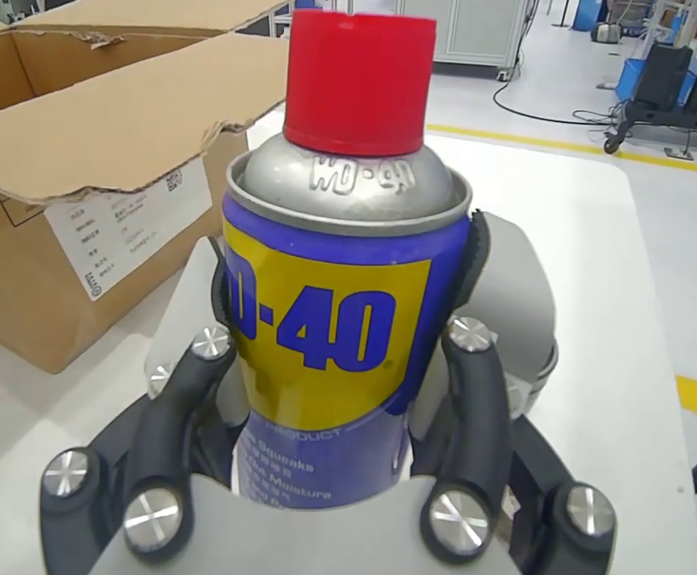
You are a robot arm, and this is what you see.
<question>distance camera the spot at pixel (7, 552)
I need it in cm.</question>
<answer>About 18.3 cm</answer>
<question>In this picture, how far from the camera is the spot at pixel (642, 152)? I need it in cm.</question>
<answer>About 205.7 cm</answer>
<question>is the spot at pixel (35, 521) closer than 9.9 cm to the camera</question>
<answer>No</answer>
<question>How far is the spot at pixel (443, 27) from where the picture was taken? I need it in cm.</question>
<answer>About 302.0 cm</answer>
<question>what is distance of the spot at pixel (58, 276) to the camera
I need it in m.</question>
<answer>About 0.232 m</answer>
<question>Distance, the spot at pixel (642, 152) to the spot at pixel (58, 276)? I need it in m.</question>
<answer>About 2.590 m</answer>
